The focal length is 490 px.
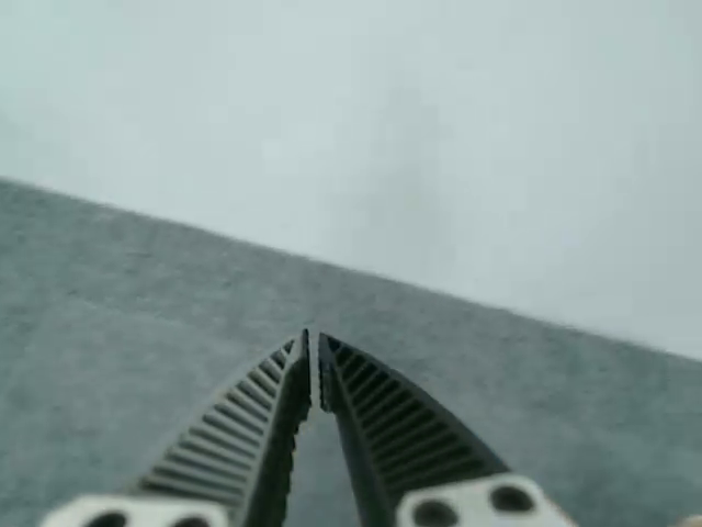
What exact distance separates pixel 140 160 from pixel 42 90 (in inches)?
3.29

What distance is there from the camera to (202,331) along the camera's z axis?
1.333 feet

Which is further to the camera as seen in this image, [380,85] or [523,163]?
[523,163]

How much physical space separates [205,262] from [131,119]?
0.438 ft

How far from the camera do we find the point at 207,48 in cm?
33.9

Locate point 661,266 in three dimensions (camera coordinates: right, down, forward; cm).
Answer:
(28.2, 0.2, 44.8)

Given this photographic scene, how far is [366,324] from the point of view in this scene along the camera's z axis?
0.46 meters

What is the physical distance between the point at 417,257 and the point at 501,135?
148mm

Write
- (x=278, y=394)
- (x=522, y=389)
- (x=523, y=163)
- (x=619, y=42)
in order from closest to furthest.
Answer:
(x=278, y=394) → (x=619, y=42) → (x=523, y=163) → (x=522, y=389)

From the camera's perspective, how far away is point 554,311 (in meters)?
0.52

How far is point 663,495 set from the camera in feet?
1.43

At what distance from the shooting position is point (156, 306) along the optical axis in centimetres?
40.7

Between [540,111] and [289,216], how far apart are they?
0.22 m

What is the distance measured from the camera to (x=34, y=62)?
0.36 metres

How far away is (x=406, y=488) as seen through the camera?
81 millimetres

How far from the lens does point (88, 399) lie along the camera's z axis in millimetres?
350

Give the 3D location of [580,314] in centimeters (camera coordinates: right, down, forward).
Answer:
(24.0, 5.2, 51.5)

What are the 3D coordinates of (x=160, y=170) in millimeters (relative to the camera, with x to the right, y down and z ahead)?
(-161, -79, 422)

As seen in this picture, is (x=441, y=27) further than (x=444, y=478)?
Yes

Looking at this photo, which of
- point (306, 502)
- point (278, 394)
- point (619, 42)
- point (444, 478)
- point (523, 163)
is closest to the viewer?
point (444, 478)

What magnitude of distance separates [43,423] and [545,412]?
0.41 meters

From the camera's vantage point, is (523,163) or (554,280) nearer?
(523,163)

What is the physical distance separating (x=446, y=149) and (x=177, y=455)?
1.095 feet
